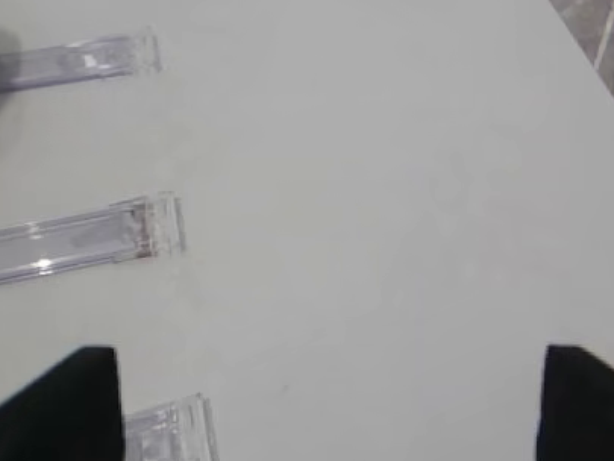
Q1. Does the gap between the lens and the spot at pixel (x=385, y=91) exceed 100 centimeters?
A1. No.

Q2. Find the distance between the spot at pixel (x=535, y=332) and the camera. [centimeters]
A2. 35.9 centimeters from the camera.

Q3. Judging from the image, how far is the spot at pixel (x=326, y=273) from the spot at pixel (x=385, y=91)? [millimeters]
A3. Looks like 144 millimeters.

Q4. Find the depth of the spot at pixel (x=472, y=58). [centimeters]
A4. Roughly 48.4 centimeters from the viewpoint.

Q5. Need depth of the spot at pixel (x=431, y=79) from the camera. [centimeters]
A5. I'd say 47.4 centimeters.

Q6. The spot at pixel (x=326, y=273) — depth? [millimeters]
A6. 385 millimeters, roughly.

